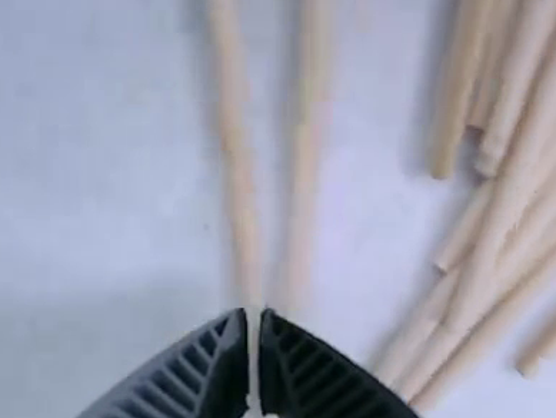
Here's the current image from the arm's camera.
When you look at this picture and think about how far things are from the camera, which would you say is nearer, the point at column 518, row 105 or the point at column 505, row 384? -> The point at column 518, row 105 sits closer.
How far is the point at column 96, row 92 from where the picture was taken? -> Roughly 12.7 centimetres.
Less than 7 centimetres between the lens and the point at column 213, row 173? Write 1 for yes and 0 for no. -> 0
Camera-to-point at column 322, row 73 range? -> Approximately 12.8 centimetres.
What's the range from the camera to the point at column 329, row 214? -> 14.0 centimetres.
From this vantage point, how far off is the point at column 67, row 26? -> It's roughly 12.2 centimetres from the lens.
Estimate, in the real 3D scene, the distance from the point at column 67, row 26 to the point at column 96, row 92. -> Around 1.3 centimetres.
